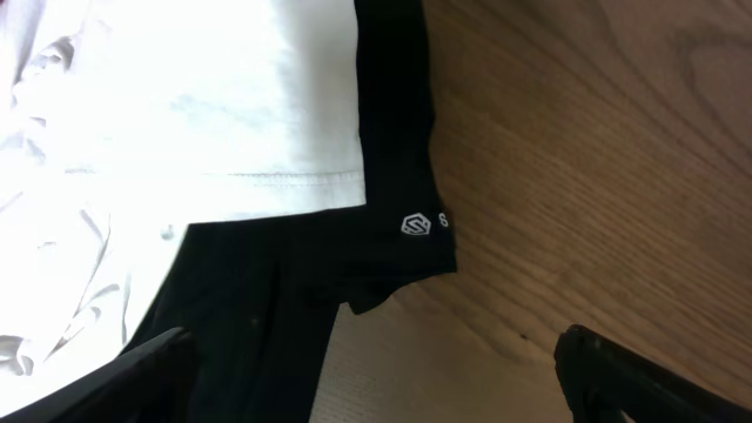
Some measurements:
<question>How far do I shift left or right to line up with the black cloth at (264, 274)?</question>
<answer>left by 67 mm</answer>
<question>Tell me whether the white cloth at (179, 107) sits left of the fingers.</question>
<answer>yes</answer>
<question>How far forward along the approach axis does the black cloth at (264, 274) sit relative to the gripper's fingertips?</question>
<answer>~115 mm</answer>
<question>From the gripper's perspective, how far above or below its aim is the white cloth at (179, 107)?</question>
<answer>up by 33 mm</answer>
